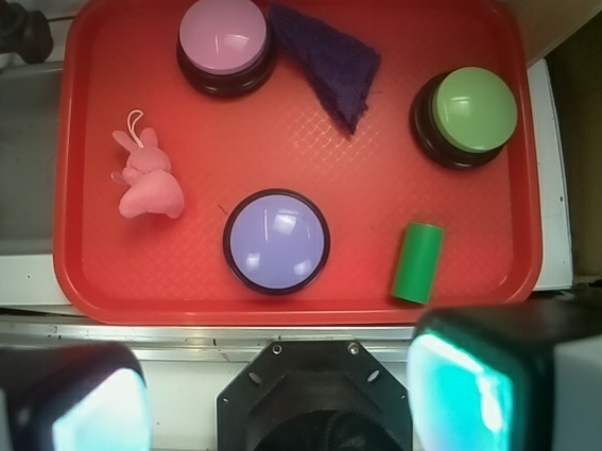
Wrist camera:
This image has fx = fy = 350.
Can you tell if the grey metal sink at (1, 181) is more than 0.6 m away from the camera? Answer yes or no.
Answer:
no
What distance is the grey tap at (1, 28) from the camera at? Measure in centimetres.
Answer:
28.2 cm
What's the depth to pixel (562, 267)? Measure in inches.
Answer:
12.6 in
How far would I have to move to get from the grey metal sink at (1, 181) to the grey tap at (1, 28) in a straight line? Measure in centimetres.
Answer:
14.3 cm
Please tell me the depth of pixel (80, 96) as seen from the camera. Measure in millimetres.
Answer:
302 mm
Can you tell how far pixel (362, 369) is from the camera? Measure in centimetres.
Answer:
28.5 cm
